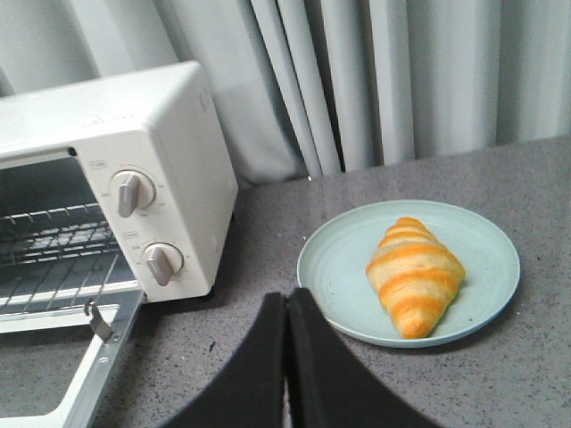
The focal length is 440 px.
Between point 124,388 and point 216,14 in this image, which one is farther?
point 216,14

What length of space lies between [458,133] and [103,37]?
1.636ft

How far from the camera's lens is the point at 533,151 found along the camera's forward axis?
0.58m

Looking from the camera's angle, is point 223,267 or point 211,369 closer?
point 211,369

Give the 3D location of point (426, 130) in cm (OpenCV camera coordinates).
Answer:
(20.5, -11.0, 65.1)

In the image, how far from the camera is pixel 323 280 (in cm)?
43.7

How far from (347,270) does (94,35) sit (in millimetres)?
431

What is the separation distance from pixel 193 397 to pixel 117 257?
0.650ft

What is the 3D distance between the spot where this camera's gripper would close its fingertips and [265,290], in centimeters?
34.3

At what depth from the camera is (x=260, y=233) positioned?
1.793 ft

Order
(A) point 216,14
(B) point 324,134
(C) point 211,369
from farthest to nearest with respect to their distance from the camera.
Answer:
(B) point 324,134, (A) point 216,14, (C) point 211,369

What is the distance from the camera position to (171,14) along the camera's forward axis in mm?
579

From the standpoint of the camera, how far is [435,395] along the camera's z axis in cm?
32.0

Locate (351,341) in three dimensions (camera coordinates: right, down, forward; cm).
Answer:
(5.4, 11.7, 37.5)

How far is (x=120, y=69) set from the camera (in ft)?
1.87

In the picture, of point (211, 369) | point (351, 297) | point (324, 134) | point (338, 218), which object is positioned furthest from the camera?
point (324, 134)

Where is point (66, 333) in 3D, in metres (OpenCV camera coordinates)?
(-0.230, 0.133, 0.456)

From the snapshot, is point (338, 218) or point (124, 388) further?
point (338, 218)

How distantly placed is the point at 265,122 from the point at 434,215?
278mm

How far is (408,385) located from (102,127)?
0.31m

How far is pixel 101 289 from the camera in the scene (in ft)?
1.45

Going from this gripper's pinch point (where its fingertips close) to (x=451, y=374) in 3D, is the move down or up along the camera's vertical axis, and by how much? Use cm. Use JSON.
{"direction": "down", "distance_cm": 9.6}

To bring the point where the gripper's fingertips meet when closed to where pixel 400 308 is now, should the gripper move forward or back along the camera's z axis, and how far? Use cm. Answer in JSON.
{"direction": "forward", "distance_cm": 24.1}

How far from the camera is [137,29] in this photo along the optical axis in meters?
0.55

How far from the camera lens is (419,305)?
35.2cm

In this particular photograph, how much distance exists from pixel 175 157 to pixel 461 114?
432 mm

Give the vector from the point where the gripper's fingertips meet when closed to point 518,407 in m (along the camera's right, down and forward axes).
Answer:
(0.156, 0.107, 0.184)
